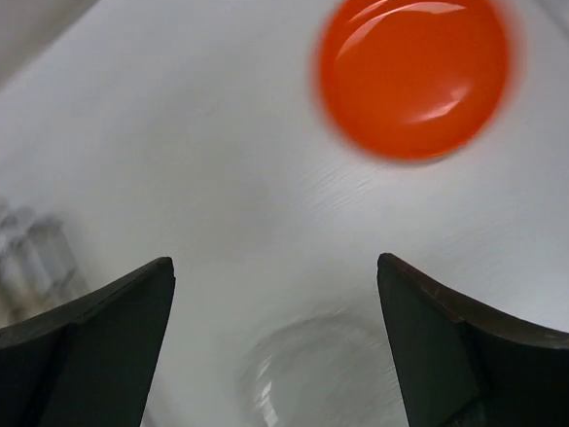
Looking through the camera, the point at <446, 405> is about 84 mm away.
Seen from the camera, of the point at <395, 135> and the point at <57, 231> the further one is the point at <57, 231>.
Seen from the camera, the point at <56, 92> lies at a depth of 401 mm.
